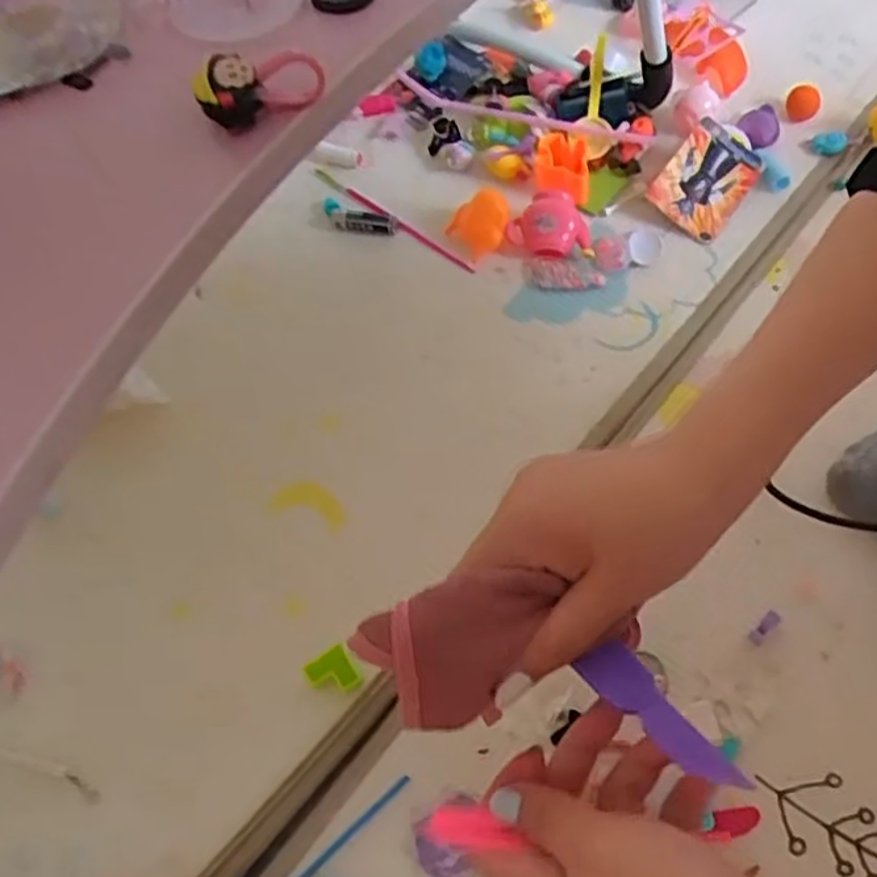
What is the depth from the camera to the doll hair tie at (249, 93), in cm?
26.7
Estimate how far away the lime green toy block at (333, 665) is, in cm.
42.9
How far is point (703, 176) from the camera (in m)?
0.589
